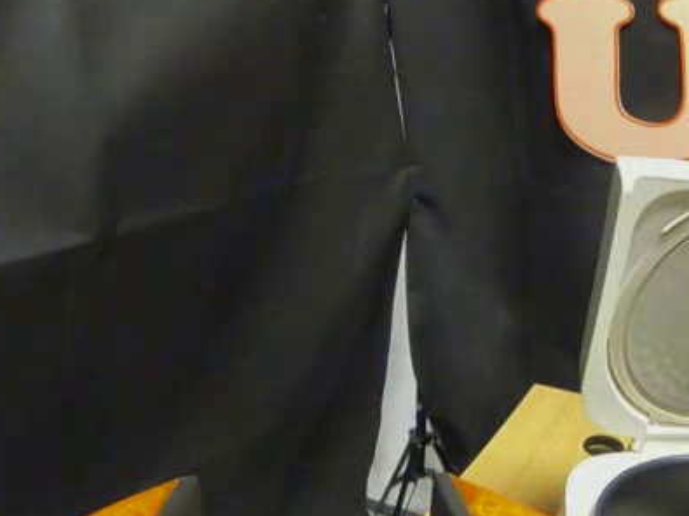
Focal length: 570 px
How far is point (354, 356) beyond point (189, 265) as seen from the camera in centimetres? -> 40.6 cm.
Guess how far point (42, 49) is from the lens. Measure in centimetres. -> 46.2 cm.
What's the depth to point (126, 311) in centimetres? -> 61.1 cm.
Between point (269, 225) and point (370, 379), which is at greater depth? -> Point (370, 379).
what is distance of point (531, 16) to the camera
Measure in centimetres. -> 86.3 cm.
